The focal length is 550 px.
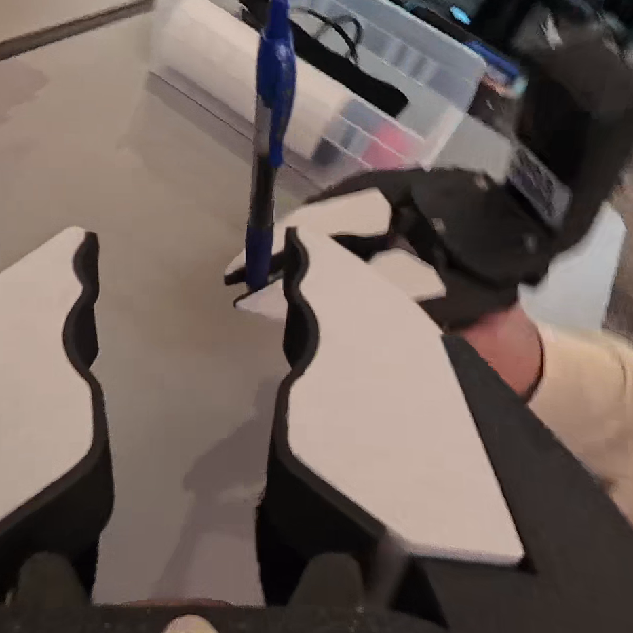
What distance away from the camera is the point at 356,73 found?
0.549m

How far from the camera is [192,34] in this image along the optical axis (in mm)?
471

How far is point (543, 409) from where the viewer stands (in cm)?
35.0

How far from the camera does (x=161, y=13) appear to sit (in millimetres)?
470

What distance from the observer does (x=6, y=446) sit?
6.7 cm

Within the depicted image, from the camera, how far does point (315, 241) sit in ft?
0.391

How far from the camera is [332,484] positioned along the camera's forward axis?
7.2 centimetres

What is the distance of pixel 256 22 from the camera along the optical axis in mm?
524
